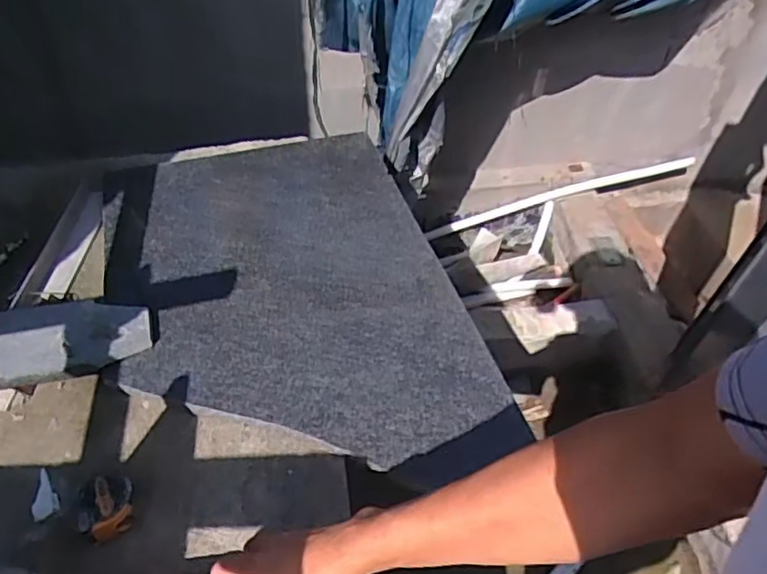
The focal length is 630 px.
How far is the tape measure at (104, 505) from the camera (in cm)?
70.8
